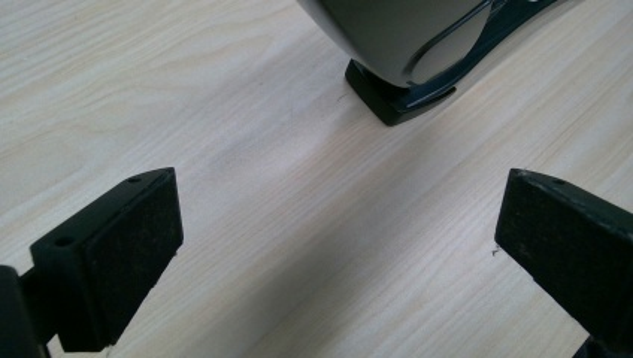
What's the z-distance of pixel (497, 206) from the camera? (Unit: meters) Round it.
0.18 m
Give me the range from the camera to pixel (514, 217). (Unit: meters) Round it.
0.09 m
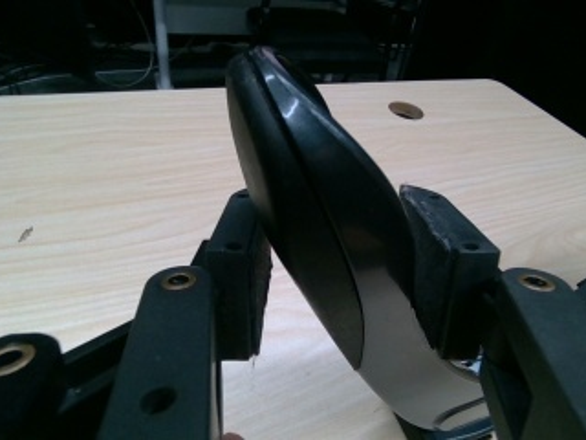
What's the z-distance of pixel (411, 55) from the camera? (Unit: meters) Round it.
1.45 m
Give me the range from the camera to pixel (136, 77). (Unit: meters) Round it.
1.73 m
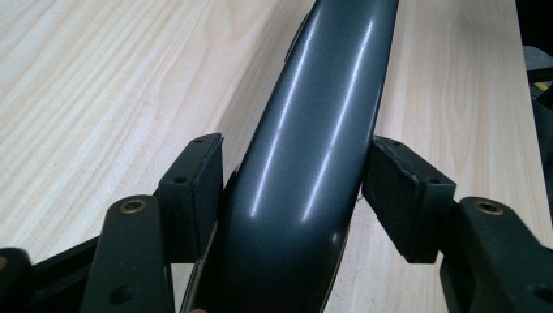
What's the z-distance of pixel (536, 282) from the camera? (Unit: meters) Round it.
0.05 m
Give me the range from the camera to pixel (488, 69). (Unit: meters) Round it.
0.24 m
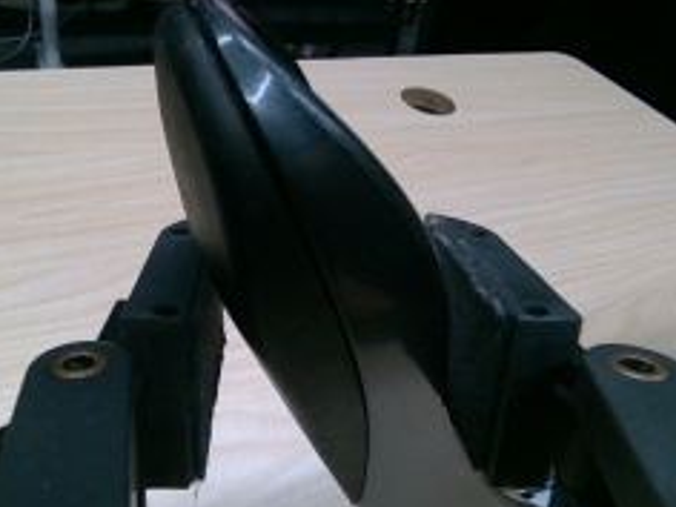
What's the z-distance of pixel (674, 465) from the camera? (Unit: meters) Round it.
0.06 m
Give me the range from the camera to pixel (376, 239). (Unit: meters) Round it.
0.07 m
